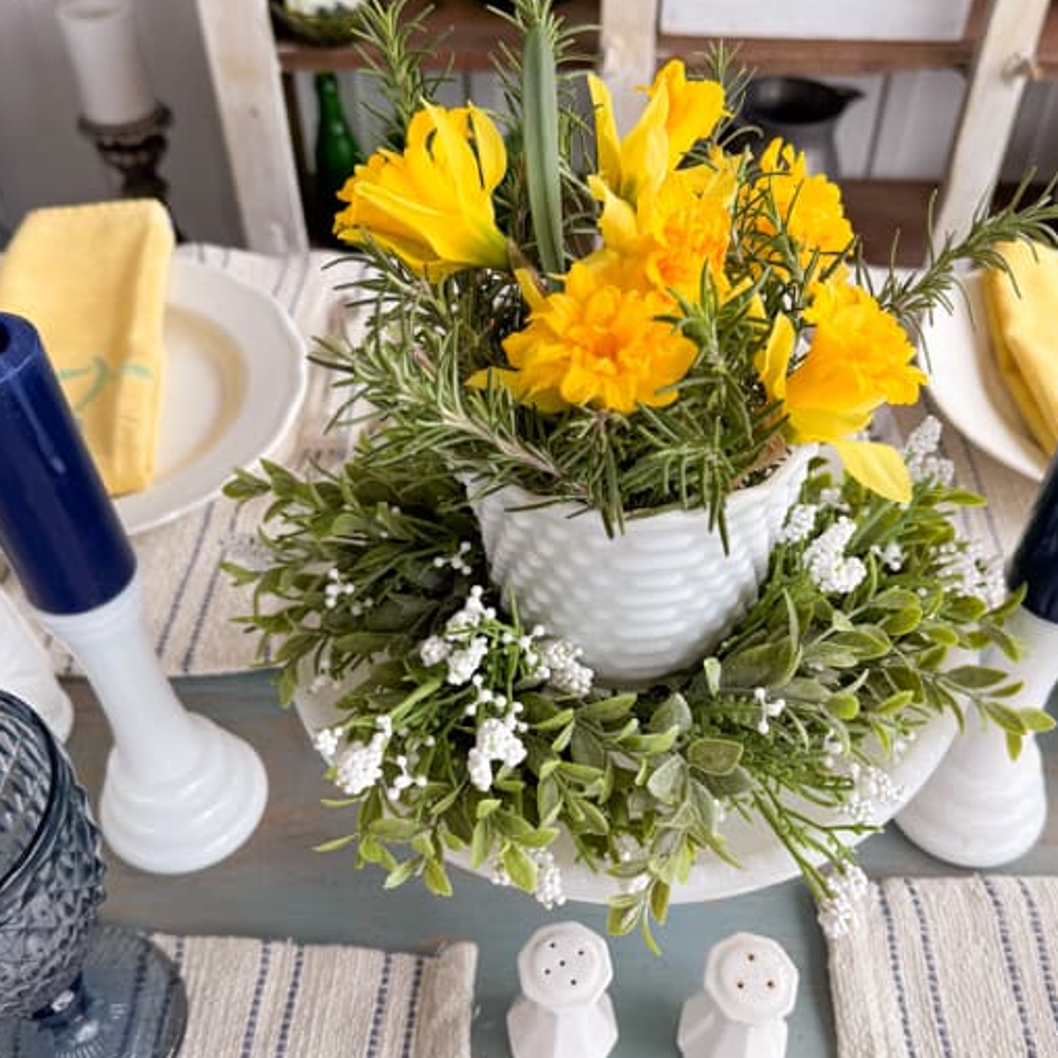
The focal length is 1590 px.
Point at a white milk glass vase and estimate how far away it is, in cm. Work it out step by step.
Location: (634, 571)
Opposite edges: (496, 584), (767, 563)
Span in pixels = √((767 − 496)² + (584 − 563)²) = 272 px
Physical span ≈ 11.0 cm
Depth = focal length × physical span / span in pixels = 1590 × 11.0 / 272 = 64.3 cm
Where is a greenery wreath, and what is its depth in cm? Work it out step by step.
Location: (592, 750)
Opposite edges: (273, 663), (1048, 719)
Span in pixels = √((1048 − 273)² + (719 − 663)²) = 777 px
Physical span ≈ 33.5 cm
Depth = focal length × physical span / span in pixels = 1590 × 33.5 / 777 = 68.6 cm
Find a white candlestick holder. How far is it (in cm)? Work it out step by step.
Location: (159, 750)
Opposite edges: (94, 609), (213, 863)
Span in pixels = √((213 − 94)² + (863 − 609)²) = 280 px
Physical span ≈ 14.0 cm
Depth = focal length × physical span / span in pixels = 1590 × 14.0 / 280 = 79.5 cm
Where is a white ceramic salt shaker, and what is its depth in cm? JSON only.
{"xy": [563, 1006], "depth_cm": 68.4}
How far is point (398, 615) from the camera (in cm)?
72.2
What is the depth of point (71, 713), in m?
0.872
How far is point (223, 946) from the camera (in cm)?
76.9
